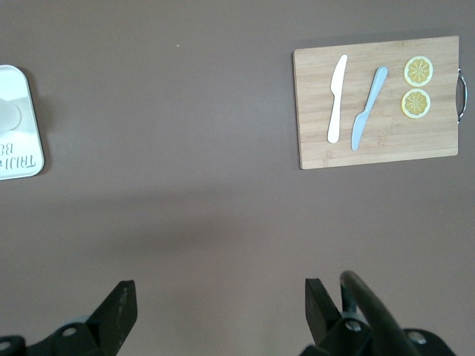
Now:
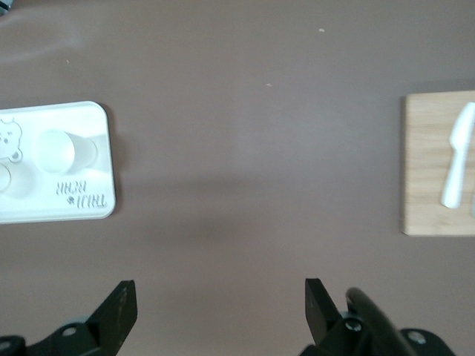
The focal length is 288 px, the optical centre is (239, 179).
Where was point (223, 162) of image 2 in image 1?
[142, 117]
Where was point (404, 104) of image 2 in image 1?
[293, 58]
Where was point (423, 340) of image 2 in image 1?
on the gripper
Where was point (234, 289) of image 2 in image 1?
[162, 231]
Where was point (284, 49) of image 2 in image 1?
[189, 13]
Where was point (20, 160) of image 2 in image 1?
out of view
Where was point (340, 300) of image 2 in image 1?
[254, 230]
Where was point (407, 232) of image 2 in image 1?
[304, 167]
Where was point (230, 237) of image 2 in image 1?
[155, 185]
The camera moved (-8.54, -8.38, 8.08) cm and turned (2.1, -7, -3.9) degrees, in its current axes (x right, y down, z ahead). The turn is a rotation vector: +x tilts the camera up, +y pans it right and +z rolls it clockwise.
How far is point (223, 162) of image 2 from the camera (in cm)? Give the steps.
In image 1: (142, 117)
Lens distortion: small
With the camera's turn undone = (142, 117) rotated by (-2.1, 7, 3.9) degrees = (184, 125)
Disparity in x = 184 - 223 = -39 px
Pixels from centre = 184 - 239 = -55 px
Depth = (focal length * move right - pixels from centre * move ahead) / disparity = (288 * (-8.54) - (-55) * 8.08) / (-39) = (-2459.52 - (-444.4)) / (-39) = -2015.12 / (-39) = 51.7 cm
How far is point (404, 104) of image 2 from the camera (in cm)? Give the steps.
In image 1: (293, 58)
Lens distortion: small
With the camera's turn undone = (293, 58) rotated by (-2.1, 7, 3.9) degrees = (337, 72)
Disparity in x = 337 - 404 = -67 px
Pixels from centre = 337 - 239 = 98 px
Depth = (focal length * move right - pixels from centre * move ahead) / disparity = (288 * (-8.54) - 98 * 8.08) / (-67) = (-2459.52 - 791.84) / (-67) = -3251.36 / (-67) = 48.5 cm
